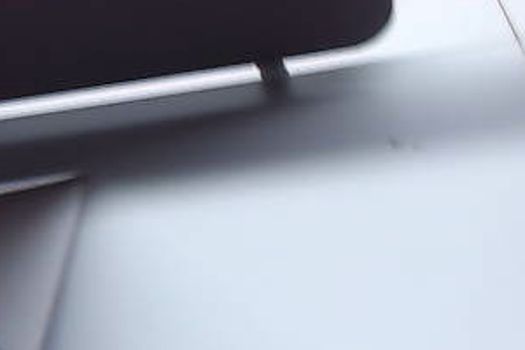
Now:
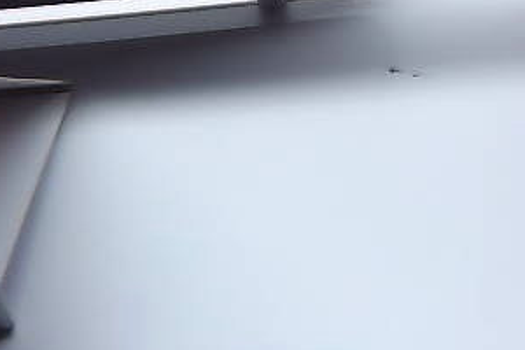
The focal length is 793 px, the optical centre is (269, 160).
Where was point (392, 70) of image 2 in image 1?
[393, 144]
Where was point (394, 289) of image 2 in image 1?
out of view
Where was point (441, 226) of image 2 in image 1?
[449, 304]
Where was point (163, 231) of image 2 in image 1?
[180, 321]
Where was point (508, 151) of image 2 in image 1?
[509, 223]
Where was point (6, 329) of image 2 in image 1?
out of view
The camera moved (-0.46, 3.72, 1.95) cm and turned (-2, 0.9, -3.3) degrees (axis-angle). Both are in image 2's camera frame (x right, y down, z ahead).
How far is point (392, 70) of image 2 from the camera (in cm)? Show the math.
In image 1: (393, 144)
Lens distortion: small
Without the rotation = (393, 144) rotated by (2, -0.9, 3.3) degrees = (382, 123)
Parallax in y = 123 - 70 = 53 px
Pixels from centre = 123 - 160 = -37 px
Depth = (focal length · move down - pixels from centre · move ahead) / parallax = (793 · 3.72 - (-37) · 1.95) / 53 = (2949.96 - (-72.15)) / 53 = 3022.11 / 53 = 57.0 cm
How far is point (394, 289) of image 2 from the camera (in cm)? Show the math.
In image 1: out of view, so can't triangulate
Depth ≈ 43.3 cm
